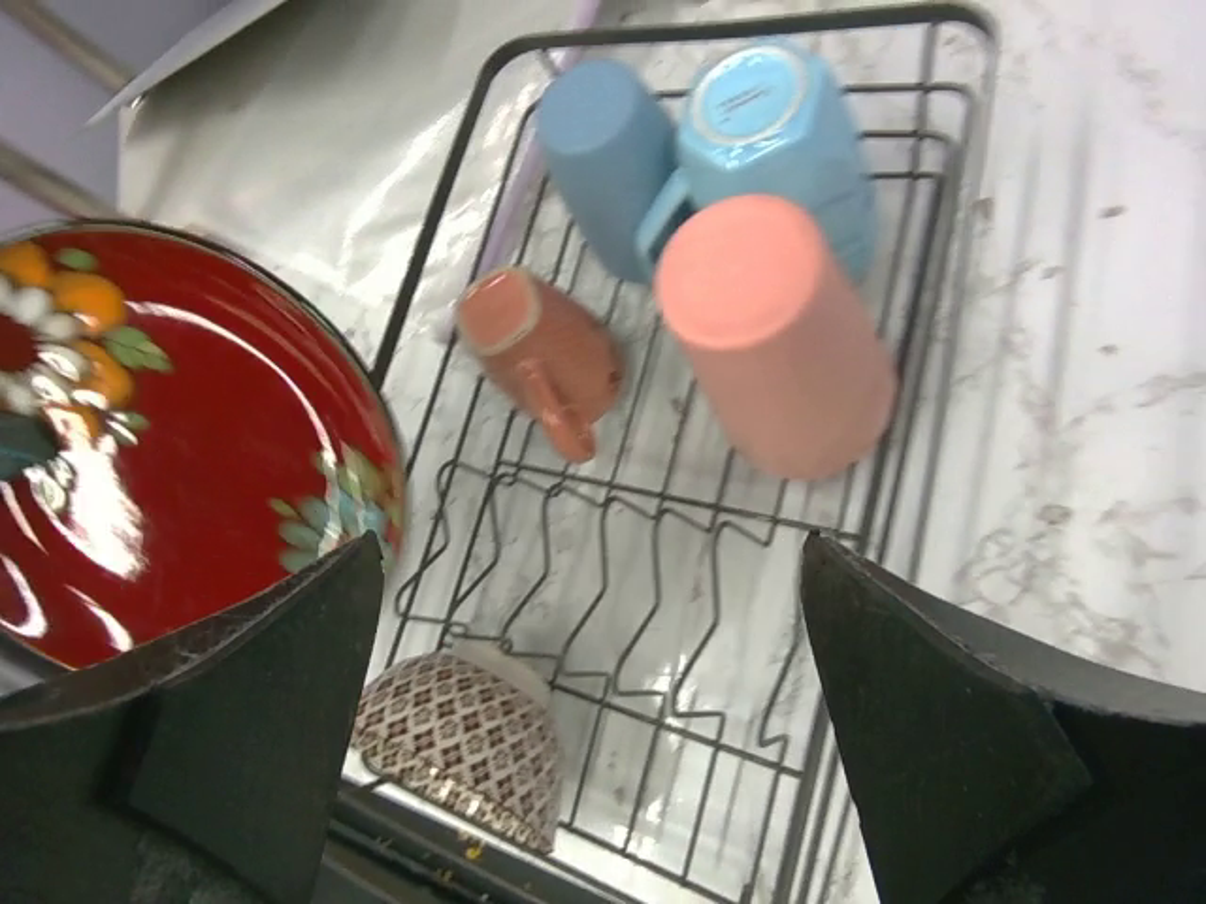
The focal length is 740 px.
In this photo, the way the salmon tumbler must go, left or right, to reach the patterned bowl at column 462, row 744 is left.
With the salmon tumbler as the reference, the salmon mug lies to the left in the picture.
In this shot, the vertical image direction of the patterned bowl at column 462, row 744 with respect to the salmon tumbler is down.
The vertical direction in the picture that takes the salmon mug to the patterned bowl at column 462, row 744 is down.
